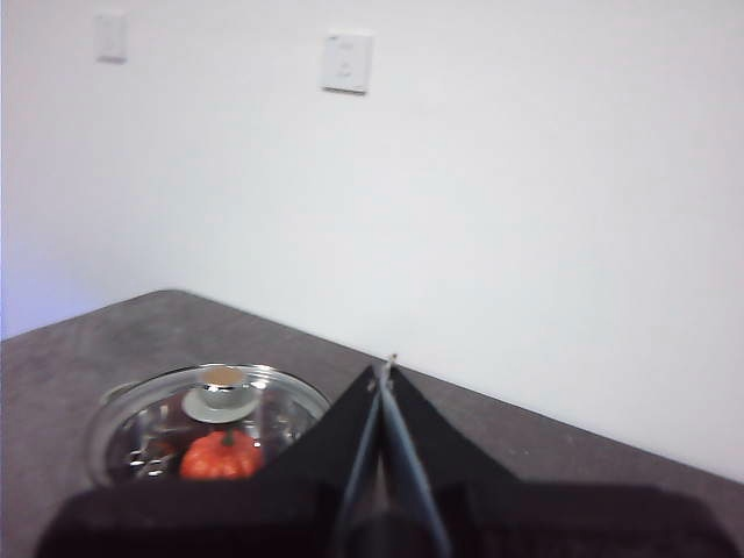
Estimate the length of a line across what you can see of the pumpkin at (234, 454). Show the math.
Real size ≈ 7.7 cm
Endpoints: (185, 454), (262, 454)
Apparent size = 262 − 185 = 77 px
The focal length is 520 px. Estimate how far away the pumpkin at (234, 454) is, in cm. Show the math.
Distance = focal length × real size / apparent size = 520 × 7.7 / 77 = 52.0 cm
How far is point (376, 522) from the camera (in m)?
0.215
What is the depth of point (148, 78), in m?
1.054
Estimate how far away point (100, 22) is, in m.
1.086
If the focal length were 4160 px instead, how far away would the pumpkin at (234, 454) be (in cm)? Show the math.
Distance = focal length × real size / apparent size = 4160 × 7.7 / 77 = 416.0 cm
